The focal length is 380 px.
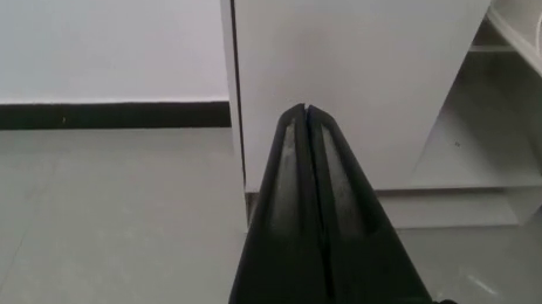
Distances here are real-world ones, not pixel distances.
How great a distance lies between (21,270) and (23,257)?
0.062 feet

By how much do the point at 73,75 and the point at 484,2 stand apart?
23.09 inches

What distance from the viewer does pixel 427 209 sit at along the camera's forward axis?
621 mm

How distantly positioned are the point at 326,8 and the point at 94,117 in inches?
20.08

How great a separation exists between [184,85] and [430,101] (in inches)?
15.85

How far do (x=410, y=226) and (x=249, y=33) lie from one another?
1.440 feet

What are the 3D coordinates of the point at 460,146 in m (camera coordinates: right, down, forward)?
(0.274, -0.008, 0.545)

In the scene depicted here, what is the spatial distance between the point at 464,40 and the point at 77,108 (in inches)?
23.55

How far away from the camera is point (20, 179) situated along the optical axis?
0.639 m

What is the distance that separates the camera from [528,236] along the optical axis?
61.4 centimetres

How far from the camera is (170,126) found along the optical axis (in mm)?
690

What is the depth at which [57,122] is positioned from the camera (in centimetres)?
66.6

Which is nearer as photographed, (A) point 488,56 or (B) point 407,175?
(B) point 407,175

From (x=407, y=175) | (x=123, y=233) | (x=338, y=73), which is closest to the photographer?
(x=338, y=73)

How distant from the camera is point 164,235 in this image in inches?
23.12

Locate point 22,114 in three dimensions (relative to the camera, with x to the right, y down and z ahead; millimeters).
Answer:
(-430, -66, 654)

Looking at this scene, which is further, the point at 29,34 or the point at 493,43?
the point at 29,34

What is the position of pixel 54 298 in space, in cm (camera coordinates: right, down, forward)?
(-29.9, 20.2, 53.1)

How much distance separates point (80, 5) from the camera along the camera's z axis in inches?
20.79

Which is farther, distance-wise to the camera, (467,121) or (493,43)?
(467,121)

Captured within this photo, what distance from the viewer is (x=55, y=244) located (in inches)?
22.66

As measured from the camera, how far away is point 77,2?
1.728 feet

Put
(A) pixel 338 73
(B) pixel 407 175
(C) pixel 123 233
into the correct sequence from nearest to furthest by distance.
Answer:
(A) pixel 338 73, (B) pixel 407 175, (C) pixel 123 233
